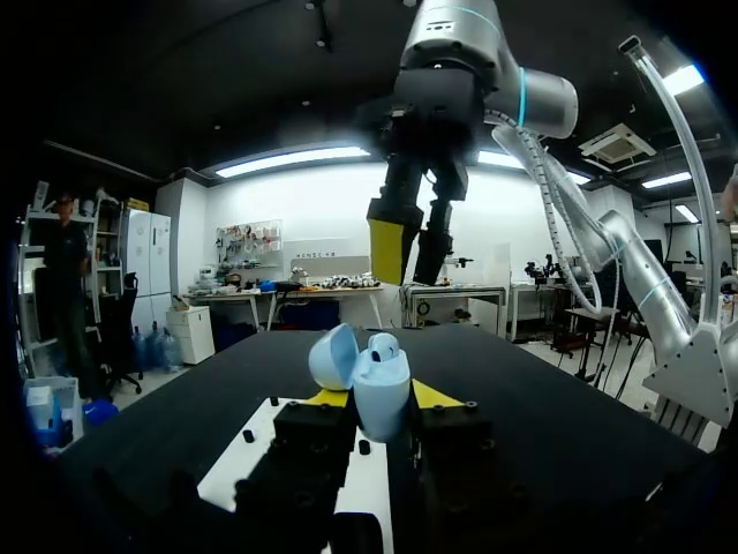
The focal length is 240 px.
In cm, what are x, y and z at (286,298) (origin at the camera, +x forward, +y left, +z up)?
(275.3, 119.5, -9.1)

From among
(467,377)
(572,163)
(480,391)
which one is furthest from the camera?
(572,163)

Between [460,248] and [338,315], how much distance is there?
6.014 ft

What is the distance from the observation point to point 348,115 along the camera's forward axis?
258.6cm

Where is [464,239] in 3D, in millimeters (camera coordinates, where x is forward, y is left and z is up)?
(3146, -1061, 697)

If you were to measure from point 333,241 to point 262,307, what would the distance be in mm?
1313

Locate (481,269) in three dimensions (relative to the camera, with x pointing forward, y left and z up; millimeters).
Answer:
(3133, -1297, 290)

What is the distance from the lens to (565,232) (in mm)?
3113

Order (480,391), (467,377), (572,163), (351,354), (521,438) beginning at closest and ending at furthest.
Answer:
(351,354)
(521,438)
(480,391)
(467,377)
(572,163)

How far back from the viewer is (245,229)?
304.5 centimetres

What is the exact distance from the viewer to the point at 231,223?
306.4cm

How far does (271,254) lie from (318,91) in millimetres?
2300

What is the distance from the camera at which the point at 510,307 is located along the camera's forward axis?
3.033m

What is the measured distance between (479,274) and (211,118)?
4.433 meters

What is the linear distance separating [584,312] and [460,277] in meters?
2.373

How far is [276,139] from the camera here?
2623mm

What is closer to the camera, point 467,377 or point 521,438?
point 521,438

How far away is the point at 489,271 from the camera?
9.728ft

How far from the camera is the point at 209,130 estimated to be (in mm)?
2297

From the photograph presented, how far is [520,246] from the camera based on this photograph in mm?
3144

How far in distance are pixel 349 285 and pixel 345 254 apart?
0.536 m

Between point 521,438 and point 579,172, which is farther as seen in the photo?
point 579,172

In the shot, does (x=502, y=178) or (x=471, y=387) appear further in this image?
(x=502, y=178)
